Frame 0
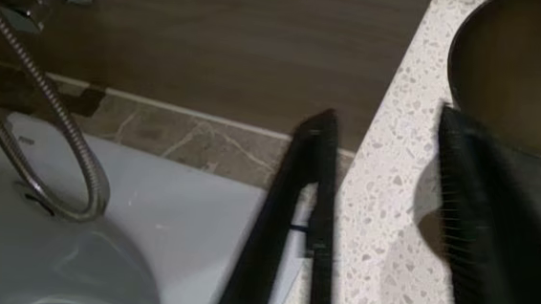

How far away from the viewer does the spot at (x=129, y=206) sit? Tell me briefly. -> Somewhere near 67.6 centimeters.
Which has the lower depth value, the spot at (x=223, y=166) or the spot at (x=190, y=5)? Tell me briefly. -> The spot at (x=190, y=5) is in front.
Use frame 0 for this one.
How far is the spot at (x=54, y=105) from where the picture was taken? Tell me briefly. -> That's 58.9 centimeters.
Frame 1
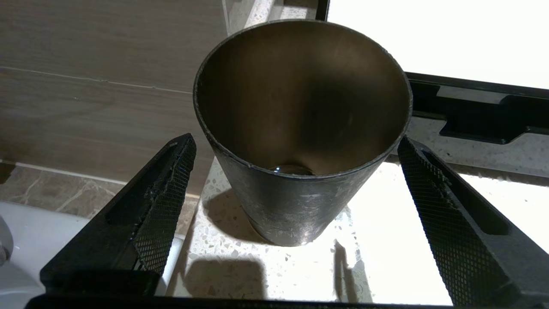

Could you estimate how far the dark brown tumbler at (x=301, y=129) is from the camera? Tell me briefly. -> About 16.7 centimeters from the camera.
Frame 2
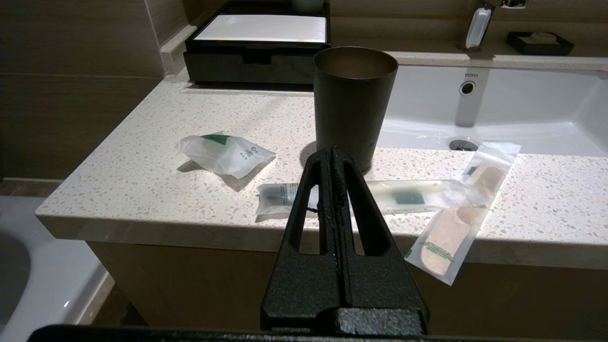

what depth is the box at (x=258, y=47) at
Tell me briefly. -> Roughly 44.4 centimeters from the viewpoint.
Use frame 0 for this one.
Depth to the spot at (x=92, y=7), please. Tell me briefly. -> 67.5 centimeters.
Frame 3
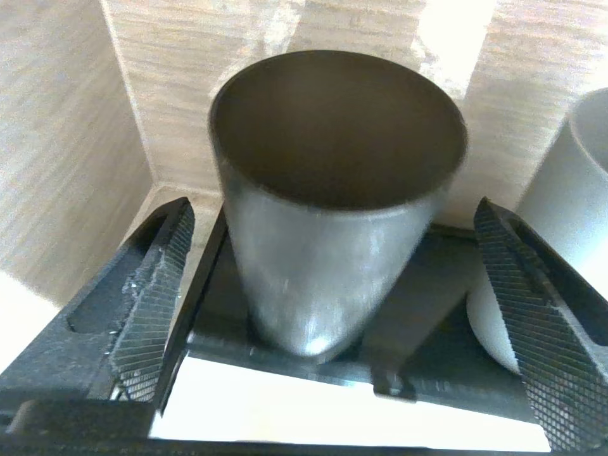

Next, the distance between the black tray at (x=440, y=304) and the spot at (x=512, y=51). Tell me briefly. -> About 12.7 centimeters.
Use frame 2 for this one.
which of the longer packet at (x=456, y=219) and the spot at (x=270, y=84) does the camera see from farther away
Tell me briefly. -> The spot at (x=270, y=84) is more distant.
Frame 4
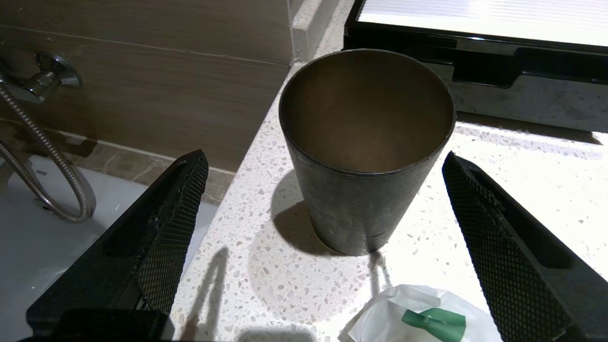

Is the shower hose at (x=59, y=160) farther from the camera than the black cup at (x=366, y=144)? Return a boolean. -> true
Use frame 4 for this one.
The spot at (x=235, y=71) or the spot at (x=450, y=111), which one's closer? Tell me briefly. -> Pretty sure it's the spot at (x=450, y=111).
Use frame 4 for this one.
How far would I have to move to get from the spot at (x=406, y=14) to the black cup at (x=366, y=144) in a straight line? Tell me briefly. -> About 13.5 centimeters apart.
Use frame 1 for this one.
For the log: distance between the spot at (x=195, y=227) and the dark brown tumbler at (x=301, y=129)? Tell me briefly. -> Straight line: 9.6 centimeters.
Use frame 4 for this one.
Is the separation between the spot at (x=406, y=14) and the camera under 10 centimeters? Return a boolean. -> false
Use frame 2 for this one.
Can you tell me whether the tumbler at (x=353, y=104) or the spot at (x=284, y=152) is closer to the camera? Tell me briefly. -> Should be the tumbler at (x=353, y=104).
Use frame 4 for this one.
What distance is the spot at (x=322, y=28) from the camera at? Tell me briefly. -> That's 35.4 centimeters.
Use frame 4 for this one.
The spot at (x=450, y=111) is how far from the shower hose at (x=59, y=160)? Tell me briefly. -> Close to 53.1 centimeters.
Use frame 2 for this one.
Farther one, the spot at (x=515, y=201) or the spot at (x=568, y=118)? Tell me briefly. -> The more distant is the spot at (x=568, y=118).
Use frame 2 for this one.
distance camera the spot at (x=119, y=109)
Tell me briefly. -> 57.0 centimeters, roughly.
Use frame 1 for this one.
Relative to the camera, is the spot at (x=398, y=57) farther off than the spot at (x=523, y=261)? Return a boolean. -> true
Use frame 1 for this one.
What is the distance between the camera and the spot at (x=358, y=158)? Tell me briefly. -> The camera is 13.6 centimeters from the spot at (x=358, y=158).
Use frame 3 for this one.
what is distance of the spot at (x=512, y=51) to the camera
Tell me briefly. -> Roughly 18.6 centimeters from the viewpoint.
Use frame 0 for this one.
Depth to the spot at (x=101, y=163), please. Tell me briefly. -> Roughly 72.1 centimeters.
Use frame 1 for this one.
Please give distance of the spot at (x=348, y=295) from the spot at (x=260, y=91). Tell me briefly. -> About 12.9 centimeters, straight-line.
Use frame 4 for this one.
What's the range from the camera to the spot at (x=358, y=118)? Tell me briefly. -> Looks like 18.9 centimeters.
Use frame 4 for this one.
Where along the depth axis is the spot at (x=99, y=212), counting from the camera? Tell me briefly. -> Looks like 54.9 centimeters.
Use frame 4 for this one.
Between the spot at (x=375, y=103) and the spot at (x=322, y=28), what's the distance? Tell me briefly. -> Approximately 20.9 centimeters.
